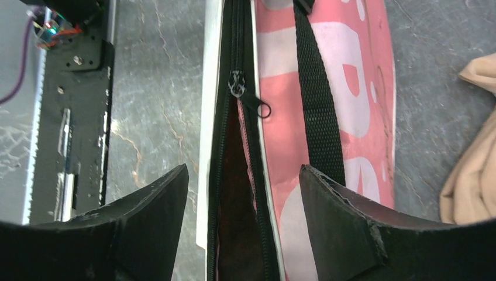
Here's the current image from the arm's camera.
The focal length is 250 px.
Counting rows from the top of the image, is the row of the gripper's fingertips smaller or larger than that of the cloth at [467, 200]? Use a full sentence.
The row number is smaller for the gripper's fingertips.
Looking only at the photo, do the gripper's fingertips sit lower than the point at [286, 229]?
No.
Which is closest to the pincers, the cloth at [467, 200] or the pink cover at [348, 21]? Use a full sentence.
When the cloth at [467, 200] and the pink cover are compared by distance to the fingertips, the closer is the pink cover.
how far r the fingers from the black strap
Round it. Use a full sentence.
The straight-line distance between the gripper tips and the black strap is 0.05 meters.
